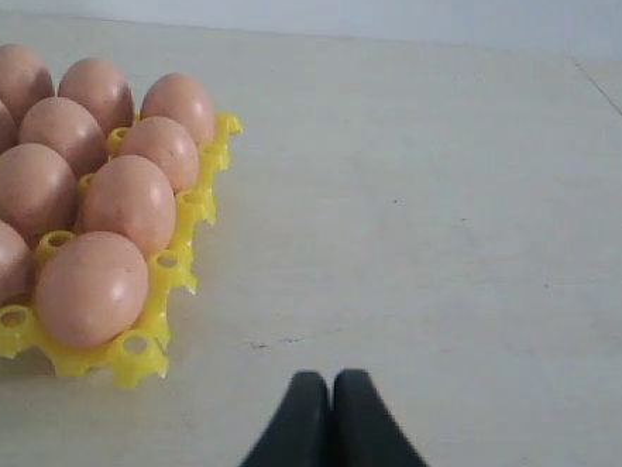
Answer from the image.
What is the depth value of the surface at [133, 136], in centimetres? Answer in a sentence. The depth of the surface at [133, 136] is 36.3cm.
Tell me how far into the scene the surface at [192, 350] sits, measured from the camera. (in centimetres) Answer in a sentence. Measured from the camera, the surface at [192, 350] is 33.6cm away.
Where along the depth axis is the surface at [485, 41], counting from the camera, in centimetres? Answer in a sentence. Along the camera's viewing axis, the surface at [485, 41] is 68.4cm out.
